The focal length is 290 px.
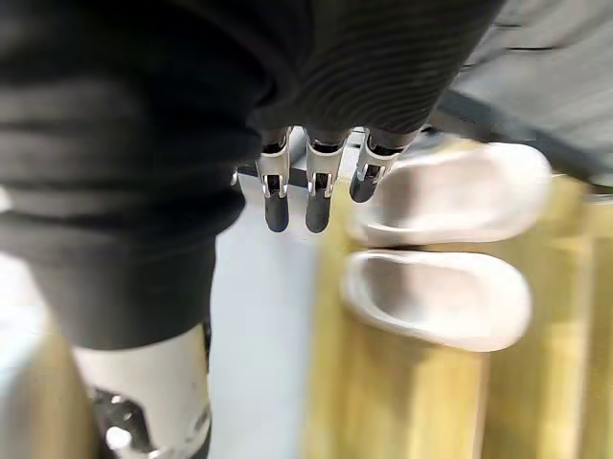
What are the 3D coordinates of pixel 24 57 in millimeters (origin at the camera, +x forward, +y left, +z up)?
(35, 33, 22)

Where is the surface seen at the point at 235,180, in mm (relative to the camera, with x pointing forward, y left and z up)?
(69, 15, 14)

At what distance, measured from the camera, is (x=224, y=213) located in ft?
0.194

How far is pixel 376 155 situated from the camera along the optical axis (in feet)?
0.419

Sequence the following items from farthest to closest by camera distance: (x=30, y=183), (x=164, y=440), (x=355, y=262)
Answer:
(x=355, y=262) > (x=164, y=440) > (x=30, y=183)

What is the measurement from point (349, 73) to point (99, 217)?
2.13 inches

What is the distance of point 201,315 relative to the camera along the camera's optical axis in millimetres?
65

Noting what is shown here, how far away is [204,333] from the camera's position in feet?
0.224

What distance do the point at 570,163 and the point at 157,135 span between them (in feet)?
1.402

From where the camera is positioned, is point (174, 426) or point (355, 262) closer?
point (174, 426)

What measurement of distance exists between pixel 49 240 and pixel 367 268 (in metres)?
0.328

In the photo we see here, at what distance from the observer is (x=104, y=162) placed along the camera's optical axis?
0.141 ft

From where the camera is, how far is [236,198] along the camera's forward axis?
0.063 m

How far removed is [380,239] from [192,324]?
0.985 ft

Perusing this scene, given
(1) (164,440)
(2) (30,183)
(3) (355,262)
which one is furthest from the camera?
(3) (355,262)

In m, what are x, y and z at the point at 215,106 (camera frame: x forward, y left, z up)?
(0.049, 0.014, 0.022)

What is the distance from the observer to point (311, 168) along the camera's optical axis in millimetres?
143

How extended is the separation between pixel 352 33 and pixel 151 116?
37mm

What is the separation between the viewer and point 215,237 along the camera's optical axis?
60 millimetres

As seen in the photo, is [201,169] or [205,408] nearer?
[201,169]

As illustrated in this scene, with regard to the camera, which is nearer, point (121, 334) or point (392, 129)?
point (121, 334)

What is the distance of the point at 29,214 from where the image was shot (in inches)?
1.79

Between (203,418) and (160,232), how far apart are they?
5.0 cm
